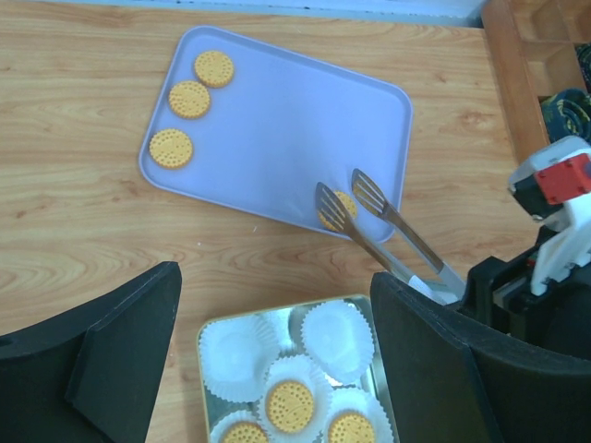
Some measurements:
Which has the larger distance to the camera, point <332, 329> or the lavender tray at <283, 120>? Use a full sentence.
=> Of the two, point <332, 329> and the lavender tray at <283, 120>, the farther is the lavender tray at <283, 120>.
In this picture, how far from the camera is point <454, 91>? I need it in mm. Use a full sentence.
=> Along the camera's viewing axis, point <454, 91> is 570 mm out.
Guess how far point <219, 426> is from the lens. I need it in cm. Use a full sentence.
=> Point <219, 426> appears at a camera distance of 38.1 cm.
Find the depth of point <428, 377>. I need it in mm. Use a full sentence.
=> Looking through the camera, point <428, 377> is about 93 mm away.
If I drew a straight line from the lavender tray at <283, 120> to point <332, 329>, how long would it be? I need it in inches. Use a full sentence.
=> The distance from the lavender tray at <283, 120> to point <332, 329> is 10.0 in.
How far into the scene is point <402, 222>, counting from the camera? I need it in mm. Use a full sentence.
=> In camera coordinates, point <402, 222> has a depth of 442 mm.
